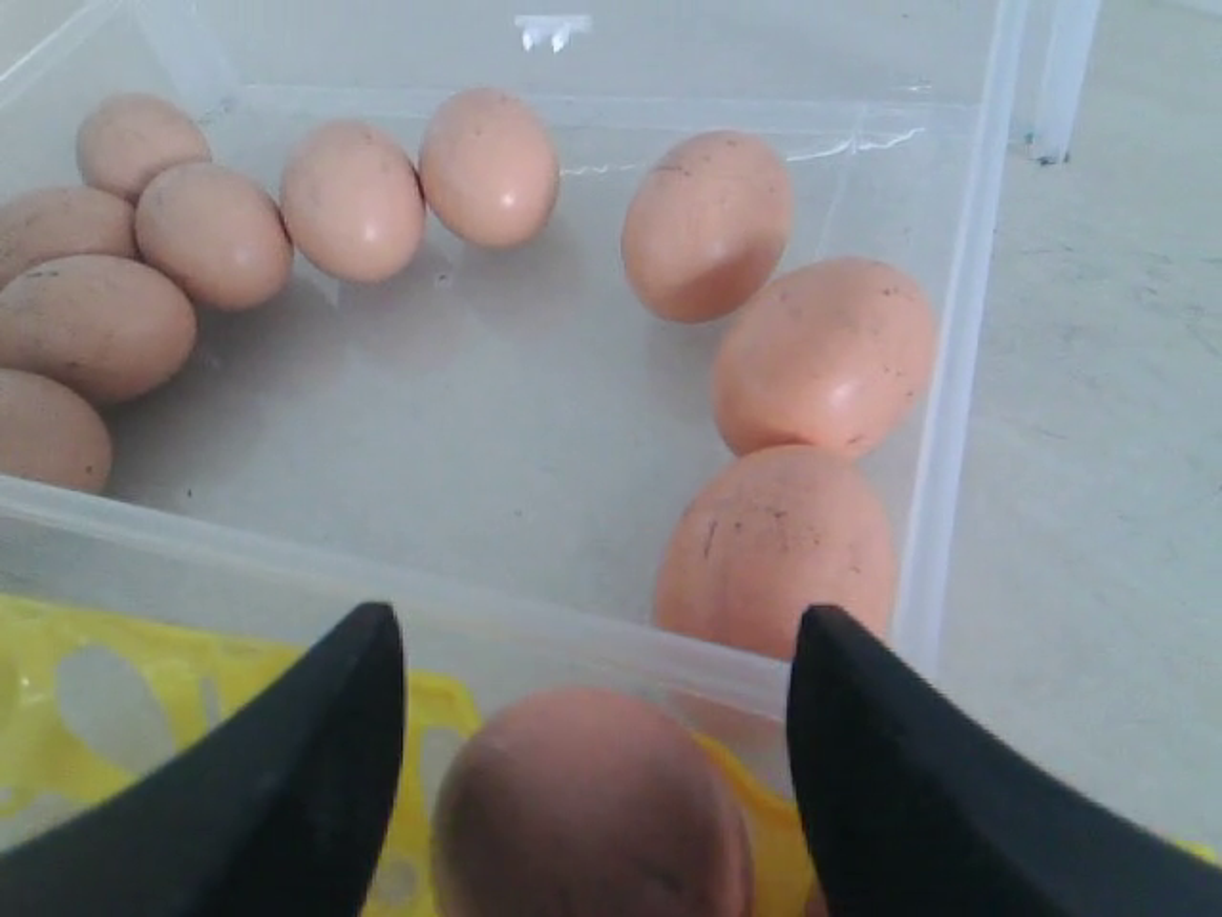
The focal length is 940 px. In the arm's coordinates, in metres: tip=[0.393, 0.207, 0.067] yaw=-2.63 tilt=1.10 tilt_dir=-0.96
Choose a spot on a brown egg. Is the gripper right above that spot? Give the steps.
Brown egg: at (592, 812)
Going straight down, the gripper lands at: (614, 699)
Error right in the picture ≈ -0.002 m
Error up in the picture ≈ -0.016 m
Picture right, in the arm's axes = (cos(yaw), sin(yaw)) = (cos(-2.63), sin(-2.63)) = (-0.872, -0.490)
Picture up, in the arm's axes = (-sin(yaw), cos(yaw)) = (0.490, -0.872)
Move = error right * picture right + error up * picture up = -0.002 * (-0.872, -0.490) + (-0.016) * (0.490, -0.872) = (-0.006, 0.015) m
Goal = tip + move = (0.393, 0.207) + (-0.006, 0.015) = (0.387, 0.222) m
Length of the move = sqrt((-0.006)^2 + 0.015^2) = 0.016 m
Lined up (within 0.02 m)? 0.016 < 0.02, so yes
